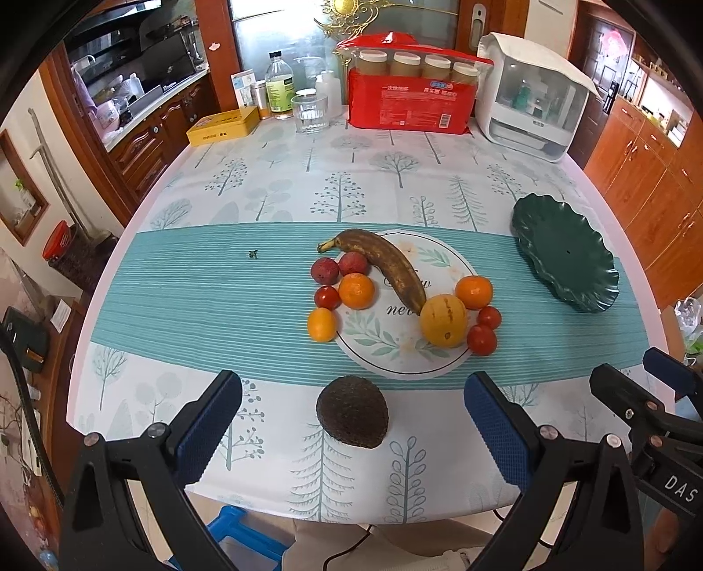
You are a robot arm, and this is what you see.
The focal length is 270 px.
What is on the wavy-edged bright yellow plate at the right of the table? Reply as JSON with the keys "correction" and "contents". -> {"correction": "The wavy-edged plate is dark green, not bright yellow.", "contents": "nothing"}
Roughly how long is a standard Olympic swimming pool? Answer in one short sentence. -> An Olympic swimming pool is 50 metres long.
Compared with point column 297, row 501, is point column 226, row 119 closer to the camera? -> No
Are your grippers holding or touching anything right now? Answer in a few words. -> No, nothing at all.
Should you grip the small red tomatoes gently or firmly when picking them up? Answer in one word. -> Gently
